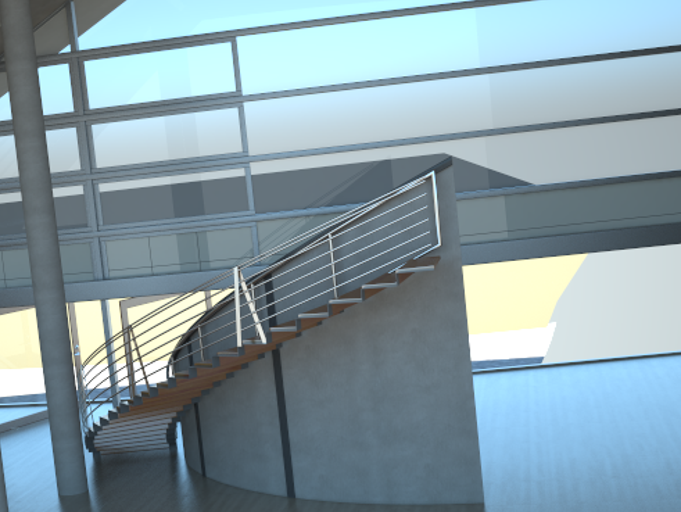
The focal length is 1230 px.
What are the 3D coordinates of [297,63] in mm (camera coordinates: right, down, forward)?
(-637, -2833, 18128)

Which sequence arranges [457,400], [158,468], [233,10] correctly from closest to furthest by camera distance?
[457,400]
[158,468]
[233,10]

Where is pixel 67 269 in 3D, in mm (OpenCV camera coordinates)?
(-4228, 214, 18762)

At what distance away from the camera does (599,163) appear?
1836cm

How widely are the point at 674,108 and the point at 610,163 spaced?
3.78ft

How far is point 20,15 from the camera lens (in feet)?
47.1

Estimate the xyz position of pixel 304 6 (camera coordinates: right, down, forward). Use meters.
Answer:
(-0.53, -3.65, 18.08)

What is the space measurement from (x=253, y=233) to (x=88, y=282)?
262 cm

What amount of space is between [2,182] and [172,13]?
376 cm

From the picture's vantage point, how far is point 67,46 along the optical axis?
60.4ft

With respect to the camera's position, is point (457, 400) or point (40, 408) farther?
point (40, 408)

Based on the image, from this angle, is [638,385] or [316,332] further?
[638,385]

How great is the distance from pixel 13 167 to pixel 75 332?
10.7ft

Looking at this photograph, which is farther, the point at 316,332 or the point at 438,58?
the point at 438,58

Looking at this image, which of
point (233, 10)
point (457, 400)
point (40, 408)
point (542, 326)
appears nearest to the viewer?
point (457, 400)

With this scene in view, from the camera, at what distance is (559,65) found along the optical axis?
59.7 ft

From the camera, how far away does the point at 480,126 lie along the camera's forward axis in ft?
59.8

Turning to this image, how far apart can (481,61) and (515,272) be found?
17074 millimetres

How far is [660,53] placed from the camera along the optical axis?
59.6 ft

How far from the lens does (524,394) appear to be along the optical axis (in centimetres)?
1835

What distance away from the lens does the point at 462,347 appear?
1295 cm

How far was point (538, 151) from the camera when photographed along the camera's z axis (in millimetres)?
18324

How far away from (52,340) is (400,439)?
4.47 meters
